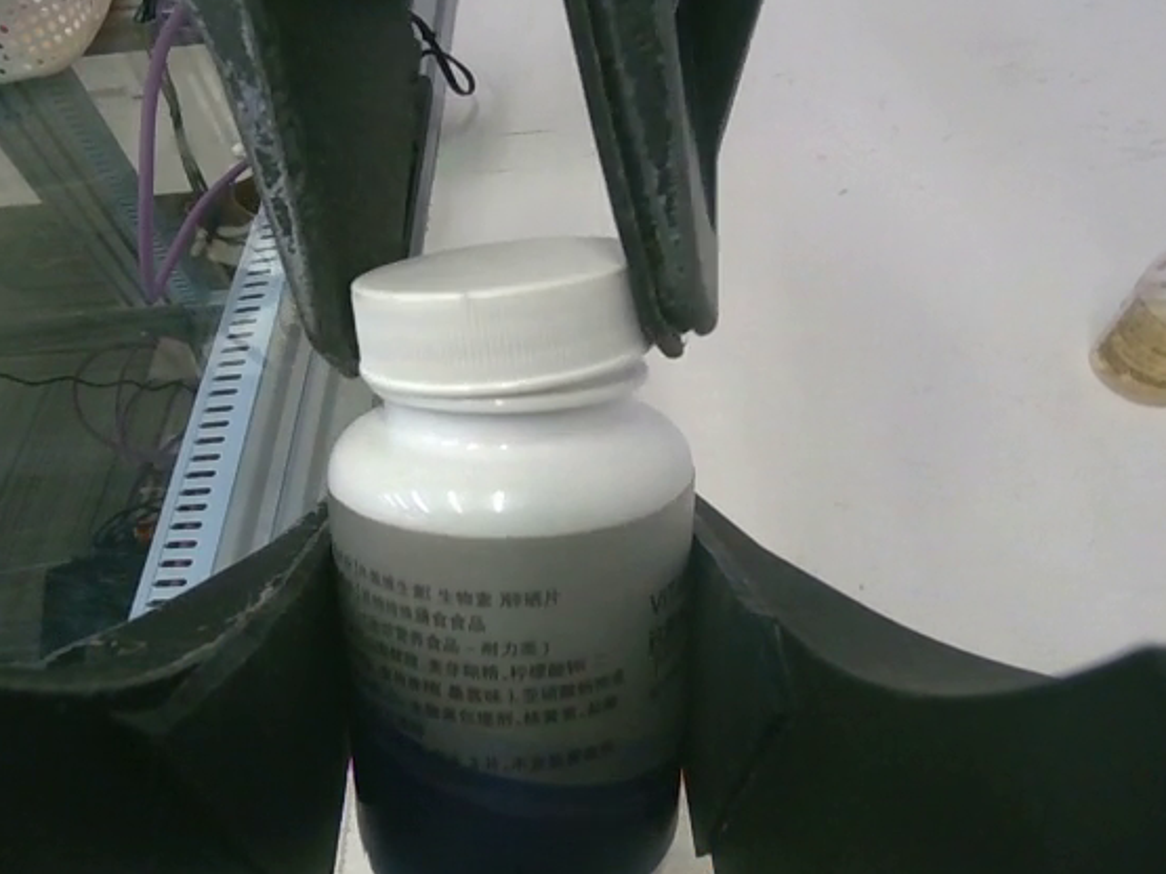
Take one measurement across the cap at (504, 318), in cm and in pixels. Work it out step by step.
Real span ≈ 3.4 cm
Opposite edges: (357, 338), (632, 302)
Span in pixels = √((632 - 357)² + (338 - 302)²) = 277 px
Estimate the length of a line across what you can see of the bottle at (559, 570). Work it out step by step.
Real span ≈ 4.5 cm
Opposite edges: (339, 570), (683, 570)
Span in pixels = 683 - 339 = 344 px
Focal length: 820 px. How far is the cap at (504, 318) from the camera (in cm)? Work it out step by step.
Distance = focal length × real span / span in pixels = 820 × 3.4 / 277 = 10.1 cm
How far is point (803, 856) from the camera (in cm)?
7.4
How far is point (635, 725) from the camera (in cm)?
10.5
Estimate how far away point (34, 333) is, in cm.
61.8
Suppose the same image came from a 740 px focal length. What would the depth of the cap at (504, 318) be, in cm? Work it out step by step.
Distance = focal length × real span / span in pixels = 740 × 3.4 / 277 = 9.1 cm
